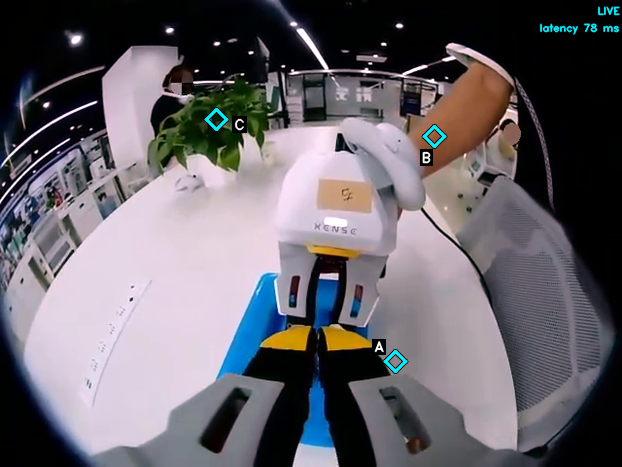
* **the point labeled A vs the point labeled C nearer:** The point labeled A.
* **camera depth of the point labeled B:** 17.0 cm.
